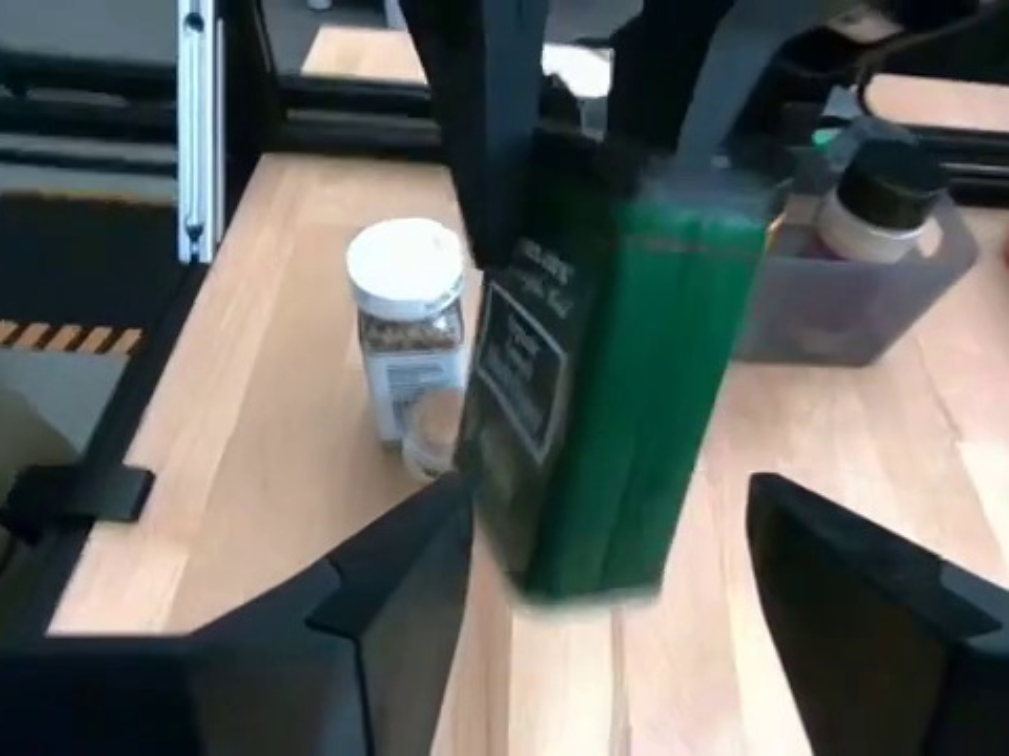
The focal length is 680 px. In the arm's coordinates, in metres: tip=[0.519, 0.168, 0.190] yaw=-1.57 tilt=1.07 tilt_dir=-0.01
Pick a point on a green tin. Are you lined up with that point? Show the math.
Green tin: at (606, 379)
Where the gripper would land, going straight down: (612, 501)
Error right in the picture ~ -0.002 m
Error up in the picture ~ 0.010 m
Picture right, in the arm's axes = (cos(yaw), sin(yaw)) = (cos(-1.57), sin(-1.57)) = (0.001, -1.000)
Picture up, in the arm's axes = (-sin(yaw), cos(yaw)) = (1.000, 0.001)
Move = error right * picture right + error up * picture up = -0.002 * (0.001, -1.000) + 0.010 * (1.000, 0.001) = (0.010, 0.002) m
Target = tip + move = (0.519, 0.168) + (0.010, 0.002) = (0.529, 0.170) m
Distance to move = sqrt(0.010**2 + 0.002**2) = 0.010 m
Lined up (within 0.02 m)? 0.010 < 0.02, so yes
